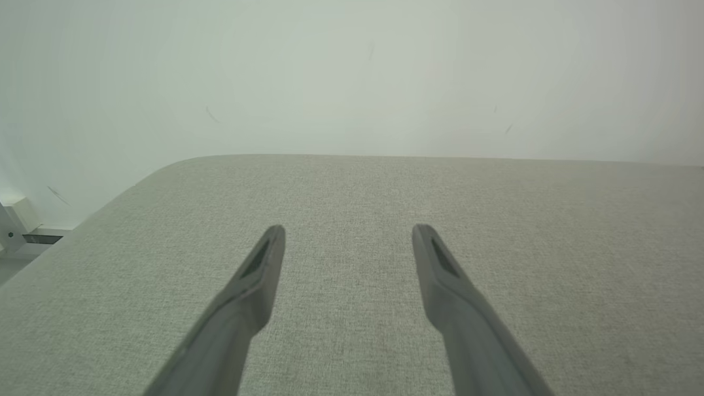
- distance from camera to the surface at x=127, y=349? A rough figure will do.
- 20 cm.
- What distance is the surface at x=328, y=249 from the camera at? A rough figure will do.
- 28 cm.
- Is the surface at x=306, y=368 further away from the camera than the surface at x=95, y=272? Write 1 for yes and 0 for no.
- 0
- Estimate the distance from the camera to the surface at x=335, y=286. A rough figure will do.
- 24 cm.
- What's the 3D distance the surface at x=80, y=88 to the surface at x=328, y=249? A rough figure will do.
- 72 cm.
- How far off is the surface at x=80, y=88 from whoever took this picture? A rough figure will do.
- 65 cm.
